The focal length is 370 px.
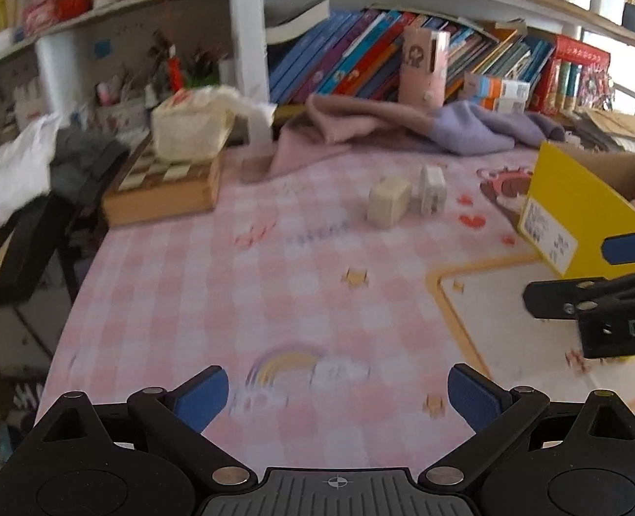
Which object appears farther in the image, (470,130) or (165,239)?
(470,130)

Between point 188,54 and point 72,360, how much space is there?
0.685 metres

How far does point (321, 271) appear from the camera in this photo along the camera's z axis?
0.347m

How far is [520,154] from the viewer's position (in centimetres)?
58.0

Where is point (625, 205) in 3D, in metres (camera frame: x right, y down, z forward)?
(0.260, -0.050, 0.226)

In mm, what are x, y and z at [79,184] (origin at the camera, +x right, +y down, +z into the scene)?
(-382, -123, 487)

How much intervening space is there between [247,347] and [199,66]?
2.017 ft

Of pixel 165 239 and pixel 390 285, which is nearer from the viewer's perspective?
pixel 390 285

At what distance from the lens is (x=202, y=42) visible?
689mm

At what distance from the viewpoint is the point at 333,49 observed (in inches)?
23.58

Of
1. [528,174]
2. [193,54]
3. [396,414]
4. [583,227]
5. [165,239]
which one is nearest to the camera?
[396,414]

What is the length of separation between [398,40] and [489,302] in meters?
0.532

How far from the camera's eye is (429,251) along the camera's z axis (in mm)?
365

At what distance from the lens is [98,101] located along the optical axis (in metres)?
0.640

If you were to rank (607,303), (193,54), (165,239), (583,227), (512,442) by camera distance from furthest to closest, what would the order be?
(193,54)
(165,239)
(583,227)
(607,303)
(512,442)

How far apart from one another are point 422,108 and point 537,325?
40.6 cm

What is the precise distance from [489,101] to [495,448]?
28.75 inches

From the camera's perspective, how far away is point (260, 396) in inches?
9.63

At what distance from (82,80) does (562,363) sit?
97.8cm

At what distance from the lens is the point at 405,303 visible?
310mm

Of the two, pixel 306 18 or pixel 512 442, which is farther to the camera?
pixel 306 18

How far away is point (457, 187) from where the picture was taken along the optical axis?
47.3cm

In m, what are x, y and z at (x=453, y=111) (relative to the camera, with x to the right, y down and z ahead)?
(0.220, -0.245, 0.541)
